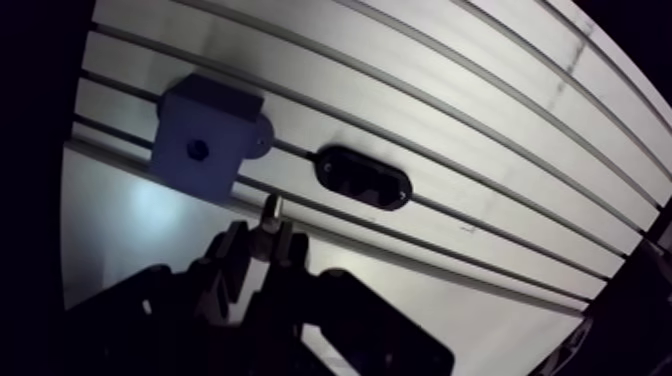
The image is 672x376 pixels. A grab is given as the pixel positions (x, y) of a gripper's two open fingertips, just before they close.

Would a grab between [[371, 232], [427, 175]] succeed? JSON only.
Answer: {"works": false, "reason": "slips"}

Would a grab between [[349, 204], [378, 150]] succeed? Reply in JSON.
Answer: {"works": true}

